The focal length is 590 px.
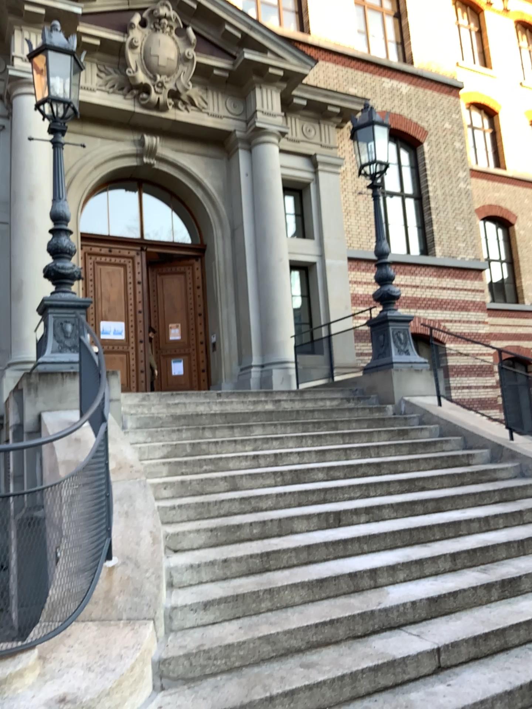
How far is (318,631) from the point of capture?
10.5 feet

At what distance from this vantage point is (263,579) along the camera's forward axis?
3.53 metres

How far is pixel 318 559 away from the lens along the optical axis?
3945 millimetres

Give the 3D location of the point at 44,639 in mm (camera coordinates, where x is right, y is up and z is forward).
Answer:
(-1028, -1366, 2752)

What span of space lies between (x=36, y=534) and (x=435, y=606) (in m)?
2.38

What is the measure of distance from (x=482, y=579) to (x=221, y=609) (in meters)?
1.73

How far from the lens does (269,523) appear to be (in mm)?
4301

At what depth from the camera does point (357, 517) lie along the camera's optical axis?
14.9 ft

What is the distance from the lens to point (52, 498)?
2.73 metres

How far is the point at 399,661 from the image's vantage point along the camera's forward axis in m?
3.06

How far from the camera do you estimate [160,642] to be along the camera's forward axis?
294 cm

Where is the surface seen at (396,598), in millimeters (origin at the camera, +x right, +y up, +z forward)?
(787, -1506, 3535)

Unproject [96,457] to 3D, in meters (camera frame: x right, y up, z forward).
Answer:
(-0.95, -0.63, 3.36)

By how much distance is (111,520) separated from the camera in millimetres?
3715
